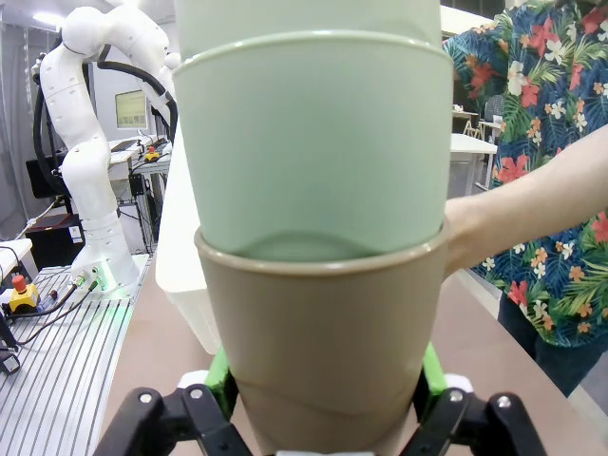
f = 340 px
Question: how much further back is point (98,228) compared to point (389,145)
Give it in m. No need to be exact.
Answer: 0.70 m

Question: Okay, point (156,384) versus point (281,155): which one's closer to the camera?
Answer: point (281,155)

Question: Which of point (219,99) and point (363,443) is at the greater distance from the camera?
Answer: point (363,443)

